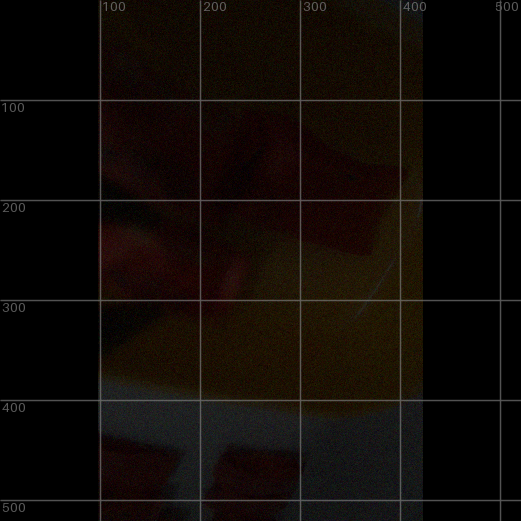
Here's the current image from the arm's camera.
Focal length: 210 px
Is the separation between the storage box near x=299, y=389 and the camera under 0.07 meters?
No

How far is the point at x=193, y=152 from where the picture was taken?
0.101 meters

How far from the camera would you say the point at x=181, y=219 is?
0.138 meters

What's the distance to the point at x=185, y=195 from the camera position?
0.110 meters

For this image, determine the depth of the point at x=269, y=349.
0.142 meters

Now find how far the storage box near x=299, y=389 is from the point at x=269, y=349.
0.030 meters

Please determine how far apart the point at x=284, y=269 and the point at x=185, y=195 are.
0.078 meters

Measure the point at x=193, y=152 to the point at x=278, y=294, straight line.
0.105 meters

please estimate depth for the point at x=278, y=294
0.157 meters

